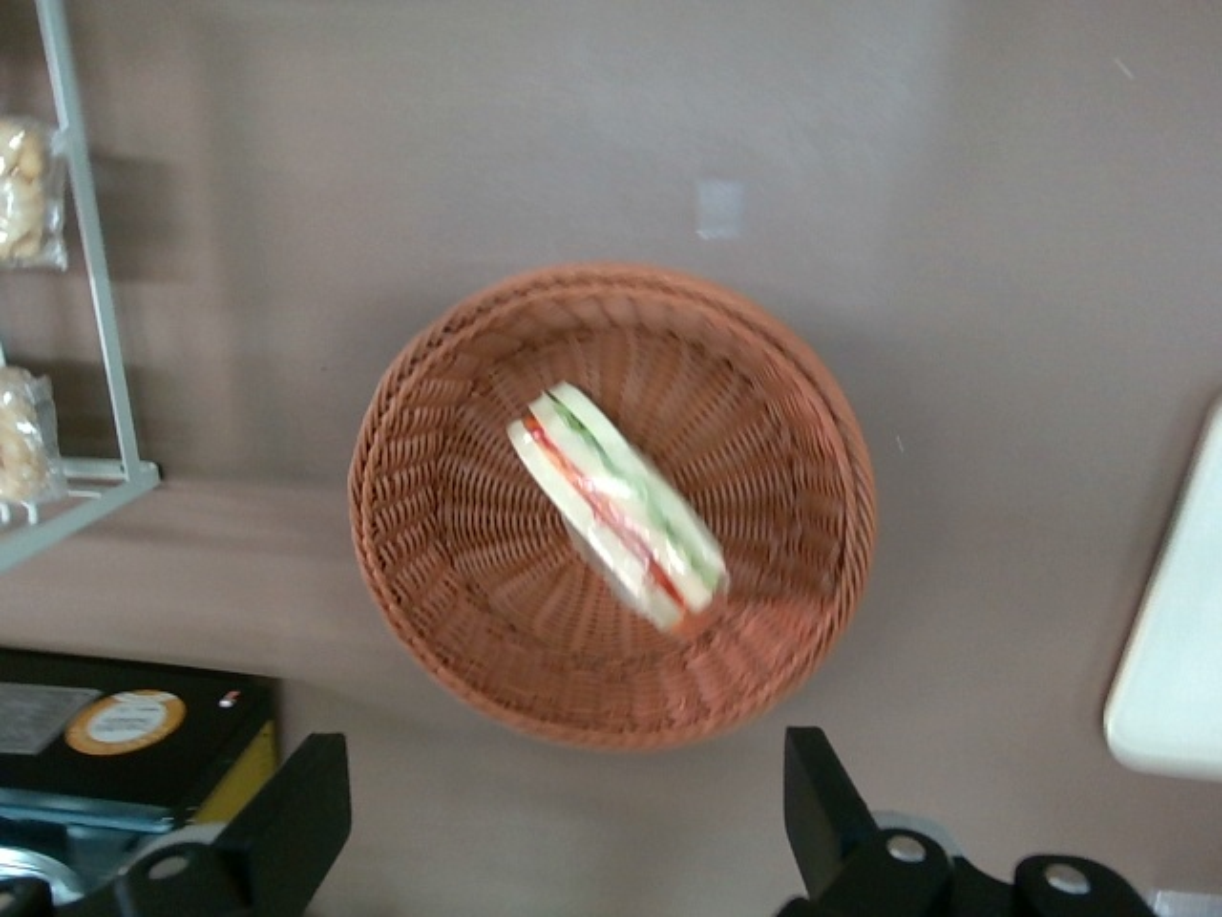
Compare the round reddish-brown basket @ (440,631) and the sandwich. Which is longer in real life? round reddish-brown basket
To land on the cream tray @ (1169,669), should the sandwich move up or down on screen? down
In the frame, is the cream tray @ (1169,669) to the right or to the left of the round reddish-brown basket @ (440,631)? right
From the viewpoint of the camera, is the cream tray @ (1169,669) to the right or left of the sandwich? right
